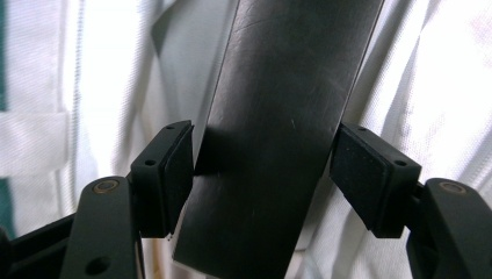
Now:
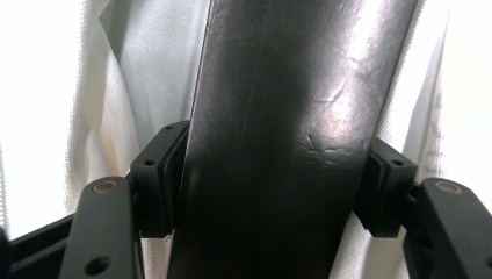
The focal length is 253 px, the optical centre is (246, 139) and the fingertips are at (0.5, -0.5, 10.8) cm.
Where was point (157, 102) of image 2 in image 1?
[185, 96]
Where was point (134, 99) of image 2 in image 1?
[167, 92]
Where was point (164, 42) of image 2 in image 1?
[195, 48]
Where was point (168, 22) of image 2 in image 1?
[200, 33]
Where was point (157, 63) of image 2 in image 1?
[188, 65]
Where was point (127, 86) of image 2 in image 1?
[163, 81]
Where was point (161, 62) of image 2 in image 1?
[191, 64]
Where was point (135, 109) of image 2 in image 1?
[167, 101]
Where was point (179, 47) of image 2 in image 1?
[206, 53]
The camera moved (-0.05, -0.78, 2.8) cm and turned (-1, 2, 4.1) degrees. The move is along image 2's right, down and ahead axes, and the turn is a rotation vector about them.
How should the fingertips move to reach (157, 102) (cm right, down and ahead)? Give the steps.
In image 1: (185, 96)
Lens distortion: small
Corrected for the turn = (185, 96) rotated by (1, -2, -4.1) degrees = (172, 96)
Parallax in x = 172 - 157 = 15 px
Pixels from centre = 172 - 246 = -74 px
Depth = (focal length * move right - pixels from centre * move ahead) / parallax = (253 * (-0.05) - (-74) * 2.8) / 15 = (-12.65 - (-207.2)) / 15 = 194.55 / 15 = 13.0 cm
Right of the camera = (x - centre x) * depth / focal length = (157 - 246) * 13.0 / 253 = -4.6 cm
Down from the camera = (y - centre y) * depth / focal length = (102 - 139) * 13.0 / 253 = -1.9 cm
From the fingertips = (right, down, depth) - fingertips = (-4.6, -1.9, 13.0) - (0.5, -0.5, 10.8) = (-5.1, -1.4, 2.2) cm
Between the fingers? no
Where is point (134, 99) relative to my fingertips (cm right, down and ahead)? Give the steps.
In image 1: (167, 92)
Lens distortion: small
Corrected for the turn = (167, 92) rotated by (1, -2, -4.1) degrees = (154, 93)
Parallax in x = 154 - 134 = 20 px
Pixels from centre = 154 - 246 = -92 px
Depth = (focal length * move right - pixels from centre * move ahead) / parallax = (253 * (-0.05) - (-92) * 2.8) / 20 = (-12.65 - (-257.6)) / 20 = 244.95 / 20 = 12.2 cm
Right of the camera = (x - centre x) * depth / focal length = (134 - 246) * 12.2 / 253 = -5.4 cm
Down from the camera = (y - centre y) * depth / focal length = (99 - 139) * 12.2 / 253 = -1.9 cm
From the fingertips = (right, down, depth) - fingertips = (-5.4, -1.9, 12.2) - (0.5, -0.5, 10.8) = (-5.9, -1.4, 1.4) cm
Between the fingers? no
